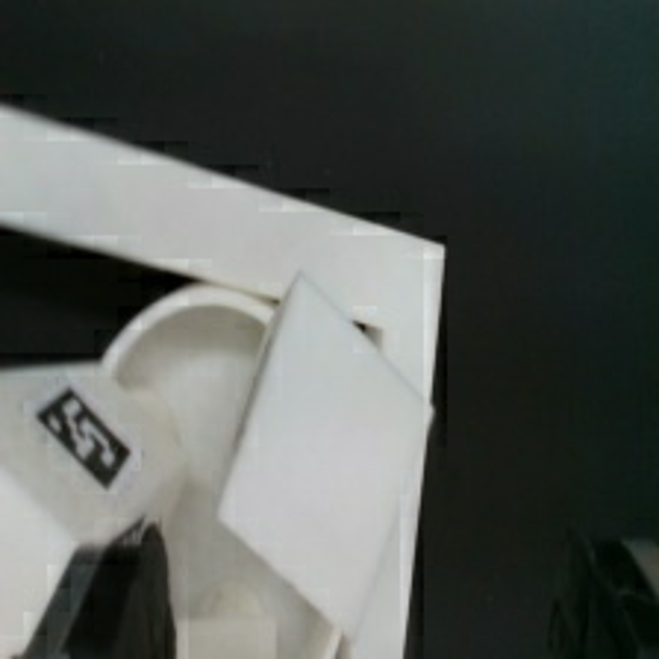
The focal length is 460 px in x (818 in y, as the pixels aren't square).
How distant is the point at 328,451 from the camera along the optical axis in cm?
9.8

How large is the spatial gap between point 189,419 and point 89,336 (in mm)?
41

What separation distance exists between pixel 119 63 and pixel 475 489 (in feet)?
0.565

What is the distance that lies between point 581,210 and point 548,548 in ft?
0.280

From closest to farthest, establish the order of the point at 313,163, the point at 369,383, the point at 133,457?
the point at 369,383, the point at 133,457, the point at 313,163

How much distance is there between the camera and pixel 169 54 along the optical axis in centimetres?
17.4

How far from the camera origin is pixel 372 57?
184mm

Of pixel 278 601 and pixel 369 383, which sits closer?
pixel 369 383

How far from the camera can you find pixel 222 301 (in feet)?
0.509

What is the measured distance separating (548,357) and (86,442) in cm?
17.8

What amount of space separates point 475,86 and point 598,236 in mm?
67

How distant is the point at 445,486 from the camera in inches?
7.91

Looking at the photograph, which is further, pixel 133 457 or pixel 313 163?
pixel 313 163

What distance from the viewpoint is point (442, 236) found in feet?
0.634

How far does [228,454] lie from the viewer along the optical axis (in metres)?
0.179

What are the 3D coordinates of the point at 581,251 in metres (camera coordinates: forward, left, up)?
(0.202, -0.107, 0.018)

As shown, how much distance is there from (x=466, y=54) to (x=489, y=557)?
12.2 centimetres

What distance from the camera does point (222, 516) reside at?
0.318 ft

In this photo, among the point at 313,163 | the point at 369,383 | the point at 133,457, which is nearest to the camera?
the point at 369,383

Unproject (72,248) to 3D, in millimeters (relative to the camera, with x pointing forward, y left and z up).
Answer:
(172, 97, 16)

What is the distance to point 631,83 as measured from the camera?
0.658 feet

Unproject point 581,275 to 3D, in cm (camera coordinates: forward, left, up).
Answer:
(20.3, -10.7, 1.2)

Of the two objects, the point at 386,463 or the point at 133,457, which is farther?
the point at 133,457
